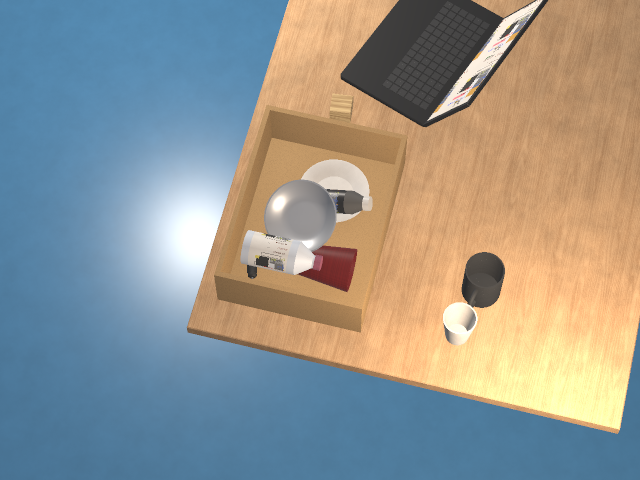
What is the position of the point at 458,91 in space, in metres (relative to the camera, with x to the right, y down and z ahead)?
(0.292, -0.313, 3.388)

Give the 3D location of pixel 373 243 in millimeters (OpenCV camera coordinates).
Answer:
(111, 7, 3322)

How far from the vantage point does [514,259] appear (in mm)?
3309

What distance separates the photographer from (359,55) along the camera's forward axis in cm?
350.9

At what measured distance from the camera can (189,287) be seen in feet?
14.096

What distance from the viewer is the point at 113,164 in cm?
445.9

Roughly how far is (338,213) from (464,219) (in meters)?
0.263

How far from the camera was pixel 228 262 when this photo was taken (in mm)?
3238

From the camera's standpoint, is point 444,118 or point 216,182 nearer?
point 444,118

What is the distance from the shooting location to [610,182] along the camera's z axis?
3.385 meters

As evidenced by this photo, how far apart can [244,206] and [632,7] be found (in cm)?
100.6

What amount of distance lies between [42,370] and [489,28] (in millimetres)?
1513

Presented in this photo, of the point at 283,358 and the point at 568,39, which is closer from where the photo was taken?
the point at 568,39

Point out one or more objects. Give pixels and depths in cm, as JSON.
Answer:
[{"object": "mug", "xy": [483, 279], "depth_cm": 328.5}, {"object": "laptop", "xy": [435, 55], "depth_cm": 350.8}]

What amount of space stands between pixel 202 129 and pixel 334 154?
115.8 cm

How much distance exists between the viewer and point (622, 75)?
3.499 metres

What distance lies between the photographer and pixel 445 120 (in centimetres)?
345.1

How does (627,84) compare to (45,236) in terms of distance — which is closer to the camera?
(627,84)
